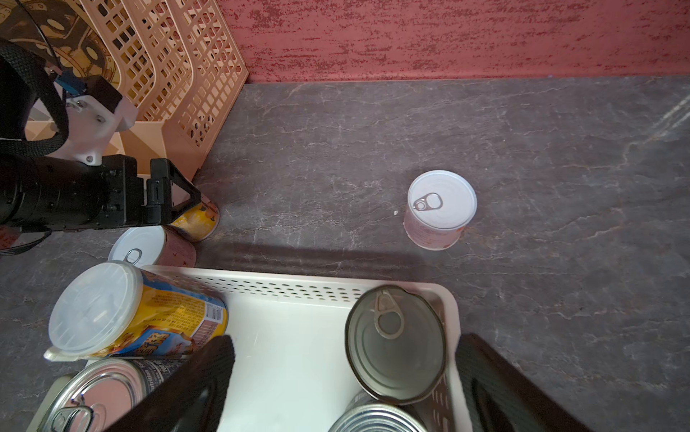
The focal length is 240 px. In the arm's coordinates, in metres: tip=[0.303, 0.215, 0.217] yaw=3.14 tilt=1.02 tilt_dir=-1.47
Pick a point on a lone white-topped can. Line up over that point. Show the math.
Lone white-topped can: at (440, 205)
Where the gripper would land: (364, 359)
Gap right in the image: about 0.089 m
Gap up in the image: about 0.145 m
Image right, in the arm's axes = (cos(yaw), sin(yaw)) = (cos(3.14), sin(3.14)) = (-1.000, 0.002)
Image up, in the arm's axes = (-sin(yaw), cos(yaw)) = (-0.002, -1.000)
Move = gap right * image right + gap up * image up = 0.089 * (-1.000, 0.002) + 0.145 * (-0.002, -1.000) = (-0.089, -0.145) m
New position = tip + move = (0.303, 0.215) + (-0.089, -0.145) = (0.214, 0.070) m
Distance to move = sqrt((-0.089)^2 + (-0.145)^2) = 0.170 m
Lined up already (within 0.02 m)? 0.170 >= 0.02, so no
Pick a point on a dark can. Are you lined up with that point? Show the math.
Dark can: at (395, 344)
Where the gripper would land: (364, 359)
Gap right in the image: about 0.023 m
Gap up in the image: about 0.008 m
Image right, in the arm's axes = (cos(yaw), sin(yaw)) = (cos(3.14), sin(3.14)) = (-1.000, 0.002)
Image up, in the arm's axes = (-sin(yaw), cos(yaw)) = (-0.002, -1.000)
Move = gap right * image right + gap up * image up = 0.023 * (-1.000, 0.002) + 0.008 * (-0.002, -1.000) = (-0.023, -0.008) m
New position = tip + move = (0.303, 0.215) + (-0.023, -0.008) = (0.280, 0.207) m
Distance to move = sqrt((-0.023)^2 + (-0.008)^2) = 0.024 m
Lined up (within 0.02 m)? 0.024 >= 0.02, so no
